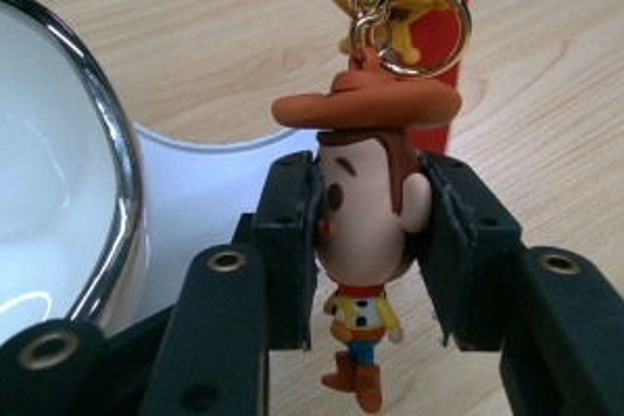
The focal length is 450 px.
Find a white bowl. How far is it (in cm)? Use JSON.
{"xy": [13, 203], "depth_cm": 14.2}
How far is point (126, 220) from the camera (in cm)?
9.8
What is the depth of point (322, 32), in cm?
24.6
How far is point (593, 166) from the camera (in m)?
0.205
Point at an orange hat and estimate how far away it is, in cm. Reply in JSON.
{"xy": [374, 99], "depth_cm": 8.9}
